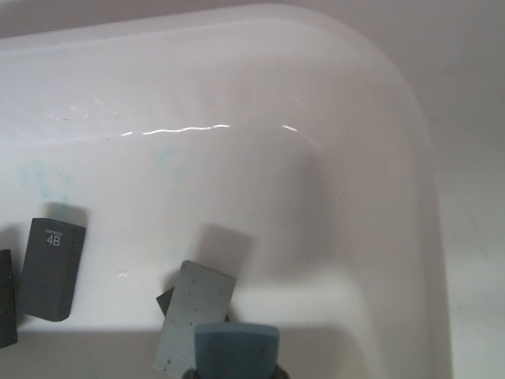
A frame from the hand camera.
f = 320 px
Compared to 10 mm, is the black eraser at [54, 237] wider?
yes

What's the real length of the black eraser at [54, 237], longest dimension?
It's about 46 mm long.

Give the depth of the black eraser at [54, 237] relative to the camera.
The depth is 158 mm.

